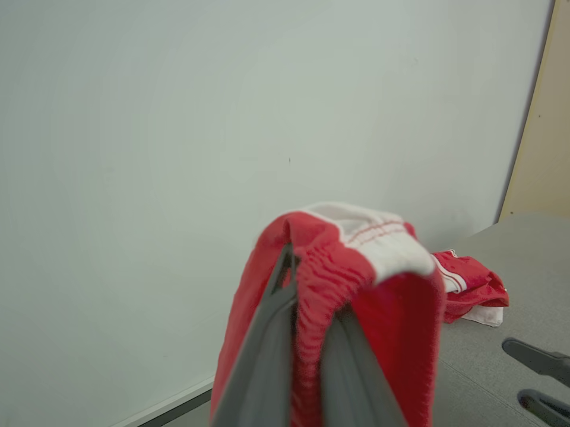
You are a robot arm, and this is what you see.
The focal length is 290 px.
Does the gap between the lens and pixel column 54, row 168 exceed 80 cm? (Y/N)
N
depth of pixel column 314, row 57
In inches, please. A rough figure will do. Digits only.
25
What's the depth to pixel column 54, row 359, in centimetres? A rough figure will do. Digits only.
50
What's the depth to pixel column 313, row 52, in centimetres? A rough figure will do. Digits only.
63
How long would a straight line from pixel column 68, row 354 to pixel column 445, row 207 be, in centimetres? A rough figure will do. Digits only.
122
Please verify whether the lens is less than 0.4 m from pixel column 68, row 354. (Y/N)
N
